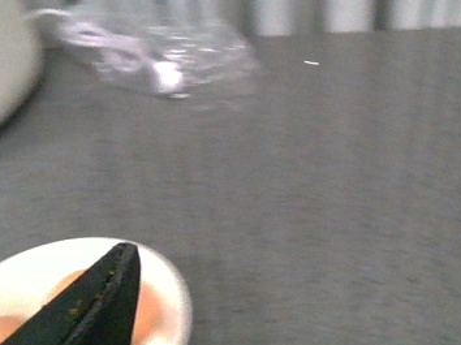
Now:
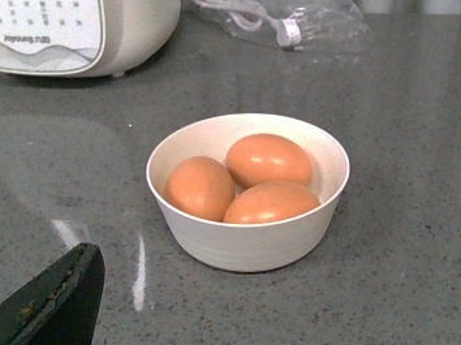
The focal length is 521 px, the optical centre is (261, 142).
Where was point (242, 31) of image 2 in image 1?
[120, 75]
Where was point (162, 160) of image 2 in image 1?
out of view
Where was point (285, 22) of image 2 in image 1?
[164, 66]
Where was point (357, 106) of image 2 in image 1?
[239, 175]
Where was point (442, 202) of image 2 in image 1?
[324, 325]
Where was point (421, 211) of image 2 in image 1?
[298, 343]
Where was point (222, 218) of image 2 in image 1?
out of view
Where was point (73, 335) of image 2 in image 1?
on the gripper
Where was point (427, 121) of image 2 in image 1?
[319, 192]
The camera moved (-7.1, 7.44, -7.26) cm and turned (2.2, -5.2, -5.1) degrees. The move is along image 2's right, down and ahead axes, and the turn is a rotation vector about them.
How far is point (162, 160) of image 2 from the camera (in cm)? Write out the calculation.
Match in image 1: out of view, so can't triangulate
Depth: about 31.5 cm
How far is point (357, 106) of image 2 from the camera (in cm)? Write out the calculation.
Match in image 1: (239, 175)
Lens distortion: small
With the camera's turn undone = (239, 175) rotated by (-2.2, 5.2, 5.1) degrees = (283, 195)
Disparity in y = 195 - 106 = 89 px
Pixels from centre = 195 - 142 = 53 px
Depth = (focal length * move down - pixels from centre * move ahead) / disparity = (521 * 7.44 - 53 * (-7.26)) / 89 = (3876.24 - (-384.78)) / 89 = 4261.02 / 89 = 47.9 cm
